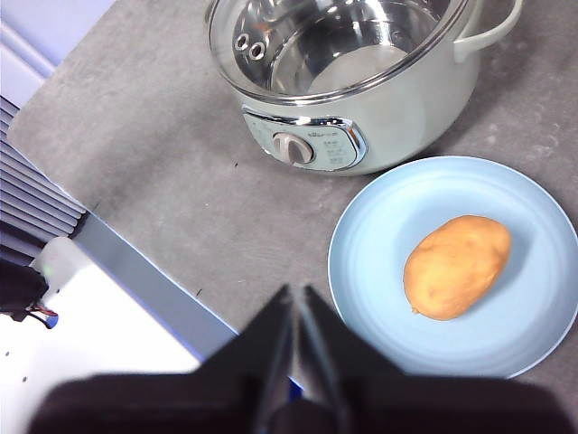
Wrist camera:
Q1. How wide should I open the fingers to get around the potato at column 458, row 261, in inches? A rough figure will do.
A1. I'd say 2in.

